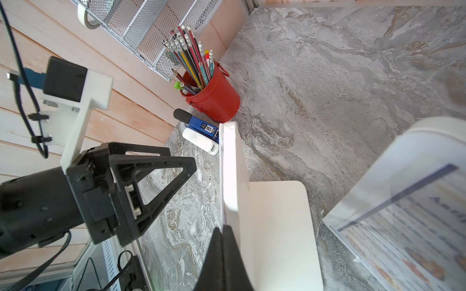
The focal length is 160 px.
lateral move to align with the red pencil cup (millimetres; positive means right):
-24
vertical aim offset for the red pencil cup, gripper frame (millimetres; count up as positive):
7
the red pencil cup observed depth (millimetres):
351
